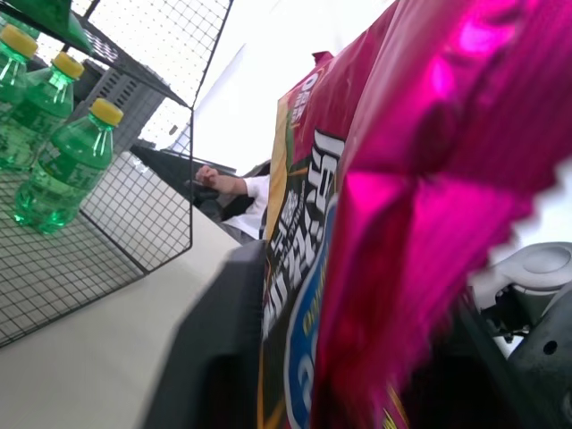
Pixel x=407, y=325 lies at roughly 2.7 inches from the camera.
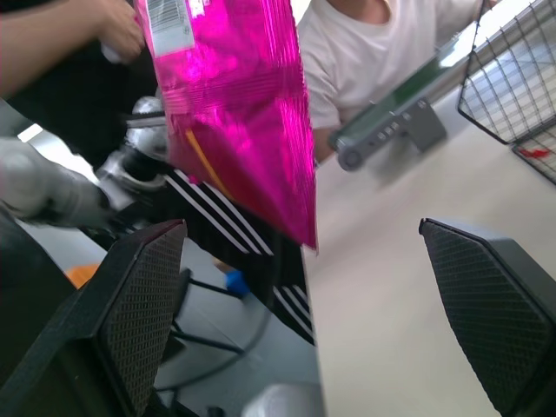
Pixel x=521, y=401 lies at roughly 2.5 inches from the camera.
